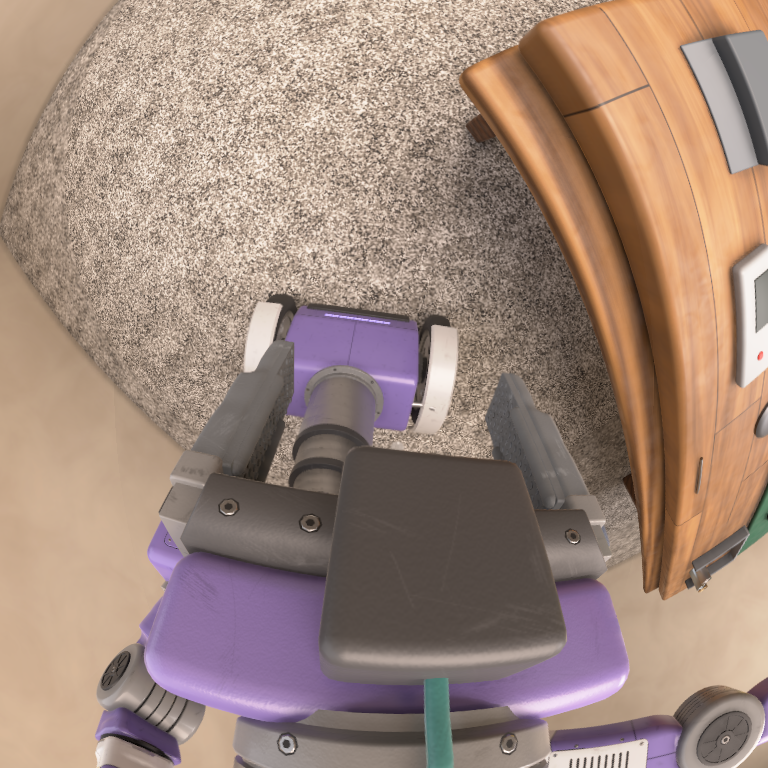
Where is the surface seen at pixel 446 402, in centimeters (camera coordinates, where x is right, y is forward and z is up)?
(15.8, 85.7, -4.7)

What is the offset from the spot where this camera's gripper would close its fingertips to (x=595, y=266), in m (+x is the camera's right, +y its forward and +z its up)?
(0.262, 0.202, 0.148)

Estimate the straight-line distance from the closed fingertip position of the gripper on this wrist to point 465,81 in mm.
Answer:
352

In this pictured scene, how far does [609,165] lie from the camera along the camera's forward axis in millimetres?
247

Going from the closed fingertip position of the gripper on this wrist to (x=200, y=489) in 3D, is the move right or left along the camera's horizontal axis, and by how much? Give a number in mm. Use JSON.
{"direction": "left", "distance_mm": 53}

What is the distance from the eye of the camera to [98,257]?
3.171ft

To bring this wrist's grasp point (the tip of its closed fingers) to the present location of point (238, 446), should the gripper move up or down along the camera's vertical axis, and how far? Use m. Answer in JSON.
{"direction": "down", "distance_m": 0.019}

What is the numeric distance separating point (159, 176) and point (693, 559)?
2.258 m

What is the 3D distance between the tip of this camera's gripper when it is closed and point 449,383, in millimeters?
701

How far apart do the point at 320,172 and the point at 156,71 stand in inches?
29.17

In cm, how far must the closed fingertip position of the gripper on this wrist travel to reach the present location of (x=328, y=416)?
52.2

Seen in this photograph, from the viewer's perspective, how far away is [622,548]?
2.061 metres

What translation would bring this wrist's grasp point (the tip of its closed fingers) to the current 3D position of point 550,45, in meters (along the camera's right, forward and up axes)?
(0.145, 0.016, 0.305)

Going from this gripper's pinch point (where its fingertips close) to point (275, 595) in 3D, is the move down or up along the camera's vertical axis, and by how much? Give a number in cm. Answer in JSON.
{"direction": "down", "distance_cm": 3.8}

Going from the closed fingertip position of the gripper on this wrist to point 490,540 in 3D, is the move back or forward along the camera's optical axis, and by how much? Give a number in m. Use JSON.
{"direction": "back", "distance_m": 0.115}

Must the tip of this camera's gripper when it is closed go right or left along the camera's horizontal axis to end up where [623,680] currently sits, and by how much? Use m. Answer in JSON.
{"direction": "right", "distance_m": 0.042}

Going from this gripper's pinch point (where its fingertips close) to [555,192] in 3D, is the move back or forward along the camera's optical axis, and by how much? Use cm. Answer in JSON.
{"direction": "forward", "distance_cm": 15.8}

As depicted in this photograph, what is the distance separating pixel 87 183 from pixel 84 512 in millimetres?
1267

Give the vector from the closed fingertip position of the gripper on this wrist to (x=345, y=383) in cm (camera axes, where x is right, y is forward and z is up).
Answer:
(-9.2, 60.5, 0.0)

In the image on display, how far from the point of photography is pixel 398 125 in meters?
0.777
